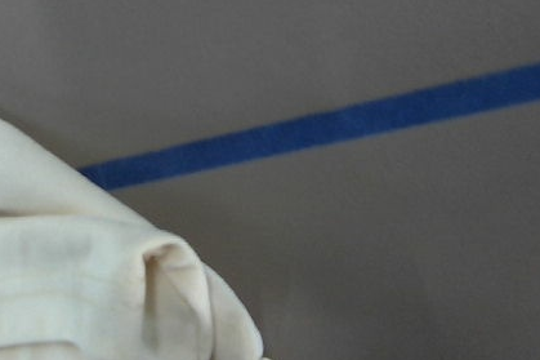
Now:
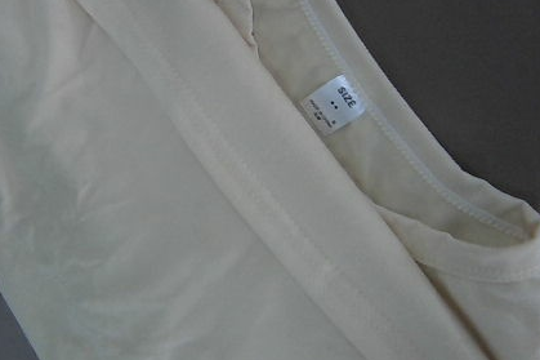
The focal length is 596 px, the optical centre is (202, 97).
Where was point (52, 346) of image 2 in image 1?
out of view
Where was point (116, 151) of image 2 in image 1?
out of view
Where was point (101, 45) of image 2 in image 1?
out of view
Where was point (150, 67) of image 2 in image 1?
out of view
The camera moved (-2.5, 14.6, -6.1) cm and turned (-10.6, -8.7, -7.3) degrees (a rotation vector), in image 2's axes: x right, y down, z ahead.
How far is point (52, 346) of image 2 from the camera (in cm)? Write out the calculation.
Match in image 1: out of view, so can't triangulate
Depth by eye ~ 37.9 cm
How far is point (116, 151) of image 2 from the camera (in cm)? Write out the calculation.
Match in image 1: out of view, so can't triangulate
Depth by eye ~ 33.4 cm
